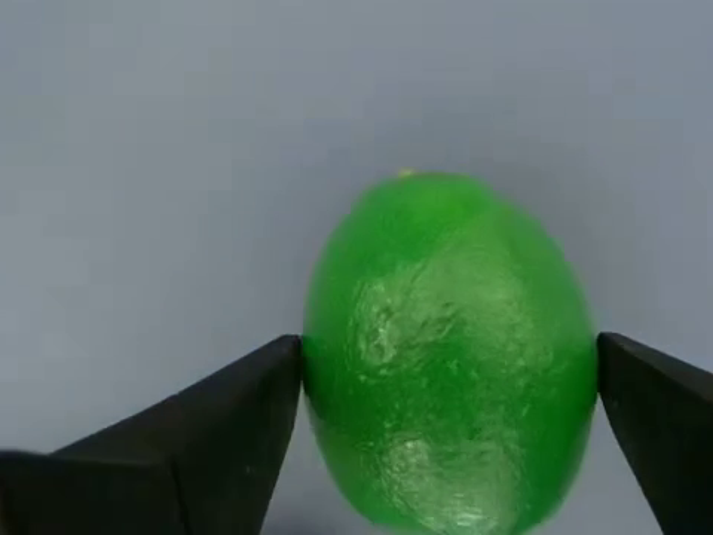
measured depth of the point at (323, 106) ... 0.135 metres
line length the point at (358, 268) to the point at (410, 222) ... 0.015 metres
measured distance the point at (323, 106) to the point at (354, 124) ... 0.010 metres
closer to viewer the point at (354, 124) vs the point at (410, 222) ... The point at (410, 222)
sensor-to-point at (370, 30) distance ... 0.129 metres
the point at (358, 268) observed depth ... 0.101 metres
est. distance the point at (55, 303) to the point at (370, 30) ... 0.128 metres
